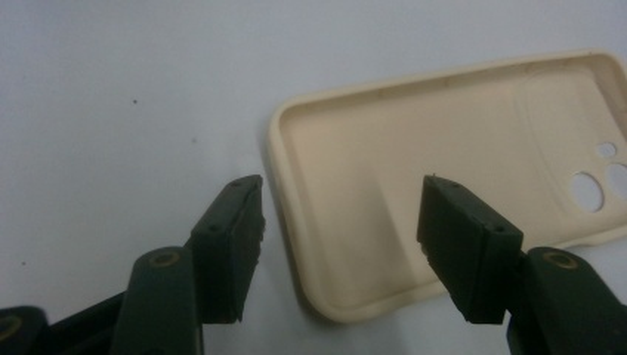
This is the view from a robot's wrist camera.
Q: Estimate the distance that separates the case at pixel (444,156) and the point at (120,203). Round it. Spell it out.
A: Twelve centimetres.
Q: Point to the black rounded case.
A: Not in the image.
